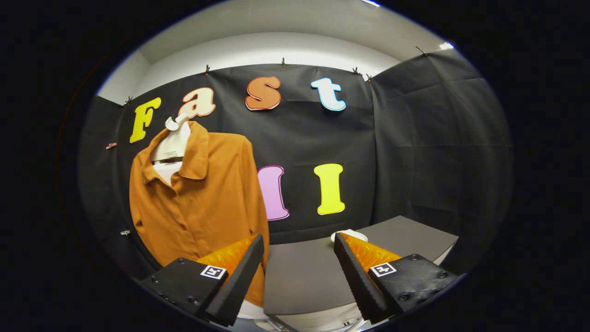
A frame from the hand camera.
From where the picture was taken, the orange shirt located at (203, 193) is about 10.8 in away.
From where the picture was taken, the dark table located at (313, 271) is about 11.5 in away.
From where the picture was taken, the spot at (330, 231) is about 34.4 in away.
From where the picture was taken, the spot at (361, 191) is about 36.7 in away.
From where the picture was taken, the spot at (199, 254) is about 9.9 in away.
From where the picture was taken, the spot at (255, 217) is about 12.7 in away.
